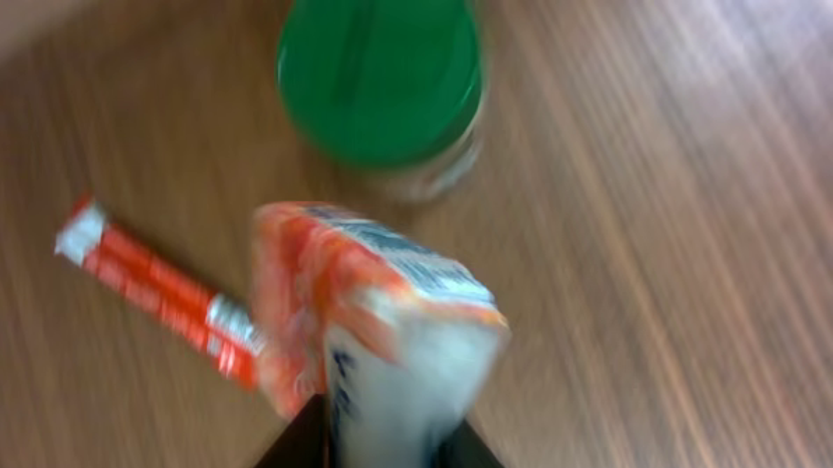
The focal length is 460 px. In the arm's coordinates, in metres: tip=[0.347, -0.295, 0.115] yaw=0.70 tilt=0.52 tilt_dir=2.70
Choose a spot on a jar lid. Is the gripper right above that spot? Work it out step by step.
Jar lid: pixel (378, 56)
Where the gripper would land: (443, 333)
Offset right in the image ≈ -0.012 m
Offset up in the image ≈ 0.096 m
Image right, in the arm's axes = (cos(yaw), sin(yaw)) = (cos(0.70), sin(0.70)) = (0.765, 0.644)
Image up, in the arm's axes = (-sin(yaw), cos(yaw)) = (-0.644, 0.765)
Move = offset right · image right + offset up · image up = -0.012 · (0.765, 0.644) + 0.096 · (-0.644, 0.765) = (-0.071, 0.066) m
New position = tip + move = (0.347, -0.295) + (-0.071, 0.066) = (0.276, -0.229) m
Length of the move = √((-0.071)² + 0.066²) = 0.097 m
Lined up (within 0.02 m)? 0.097 ≥ 0.02, so no
